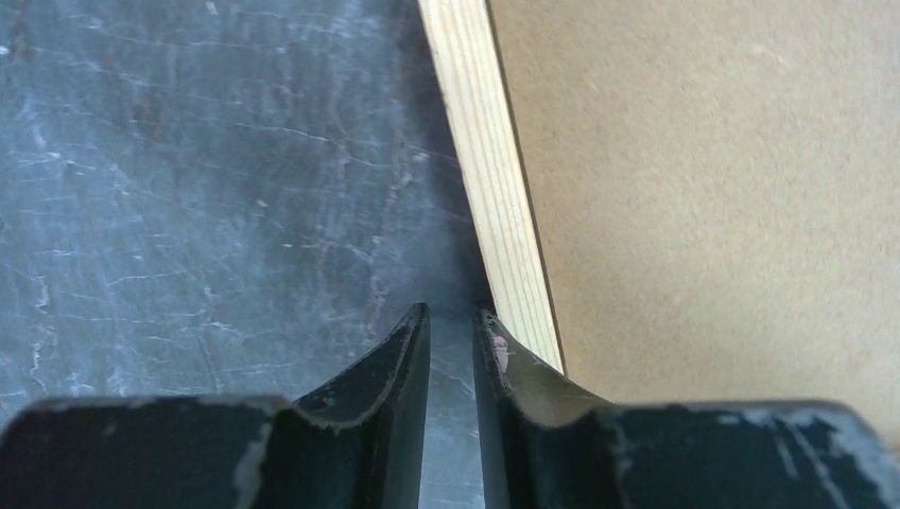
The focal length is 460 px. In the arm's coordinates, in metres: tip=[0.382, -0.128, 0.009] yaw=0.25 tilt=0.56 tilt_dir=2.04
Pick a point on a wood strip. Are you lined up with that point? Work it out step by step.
Wood strip: pixel (511, 259)
Spot straight below the gripper: (452, 308)
Offset right in the picture ≈ 0.020 m
Offset up in the picture ≈ 0.020 m
Picture right, in the arm's axes = (cos(yaw), sin(yaw)) = (cos(0.25), sin(0.25)) = (0.969, 0.247)
Picture up, in the arm's axes = (-sin(yaw), cos(yaw)) = (-0.247, 0.969)
Move = offset right × picture right + offset up × picture up = 0.020 × (0.969, 0.247) + 0.020 × (-0.247, 0.969) = (0.014, 0.024) m
New position = tip + move = (0.382, -0.128) + (0.014, 0.024) = (0.396, -0.104) m
Length of the move = √(0.014² + 0.024²) = 0.028 m
Lined up (within 0.02 m)? 0.028 ≥ 0.02, so no
